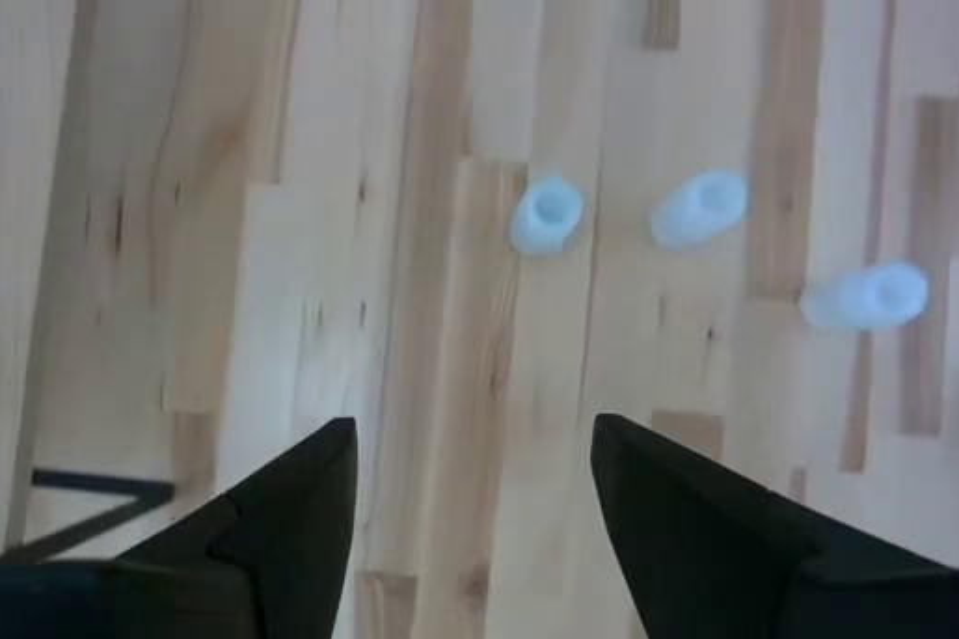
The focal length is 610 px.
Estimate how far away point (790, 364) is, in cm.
37.1
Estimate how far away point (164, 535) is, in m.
0.07
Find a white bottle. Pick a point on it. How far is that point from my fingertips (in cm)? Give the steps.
Where the fingertips would meet: pixel (475, 445), depth ≈ 11.0 cm
White bottle: pixel (874, 299), depth ≈ 31.3 cm
Forward = object depth - fingertip depth = 31.3 - 11.0 = 20.3 cm
Right of the fingertips ≈ 22.8 cm
Down from the fingertips ≈ -4.0 cm
Distance = √(forward² + right² + down²) = √(20.3² + 22.8² + (-4.0)²) = 30.8 cm
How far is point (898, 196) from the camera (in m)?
0.37
